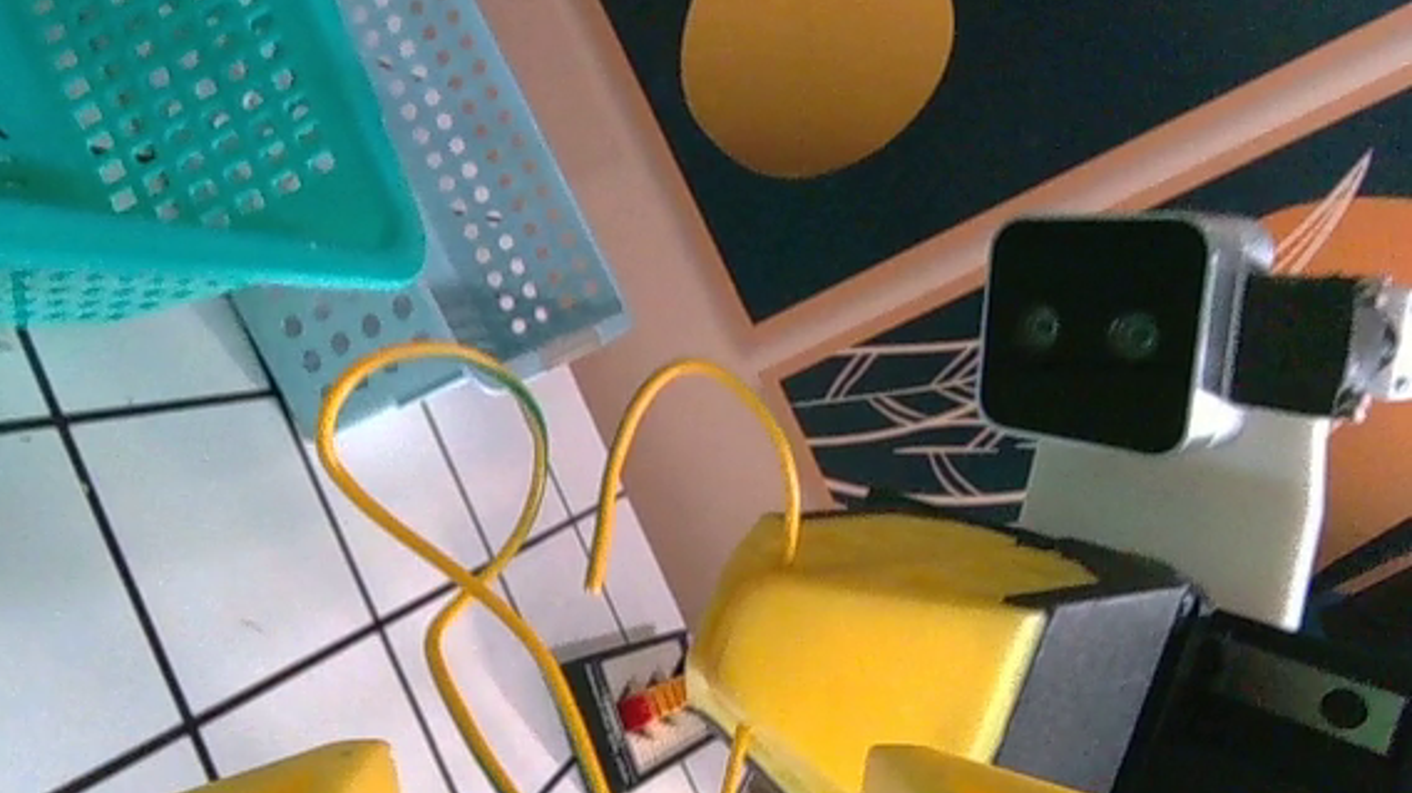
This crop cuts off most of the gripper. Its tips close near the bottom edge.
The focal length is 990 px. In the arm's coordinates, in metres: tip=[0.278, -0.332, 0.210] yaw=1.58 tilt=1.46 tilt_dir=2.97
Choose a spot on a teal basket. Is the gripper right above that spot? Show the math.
Teal basket: at (100, 110)
Going straight down, the gripper lands: below the picture
Error right in the picture ≈ -0.064 m
Error up in the picture ≈ 0.274 m
Picture right, in the arm's axes = (cos(yaw), sin(yaw)) = (cos(1.58), sin(1.58)) = (-0.009, 1.000)
Picture up, in the arm's axes = (-sin(yaw), cos(yaw)) = (-1.000, -0.009)
Move = error right * picture right + error up * picture up = -0.064 * (-0.009, 1.000) + 0.274 * (-1.000, -0.009) = (-0.273, -0.066) m
Goal = tip + move = (0.278, -0.332) + (-0.273, -0.066) = (0.005, -0.398) m
Length of the move = sqrt((-0.273)^2 + (-0.066)^2) = 0.281 m
Lined up (within 0.02 m)? 0.281 >= 0.02, so no
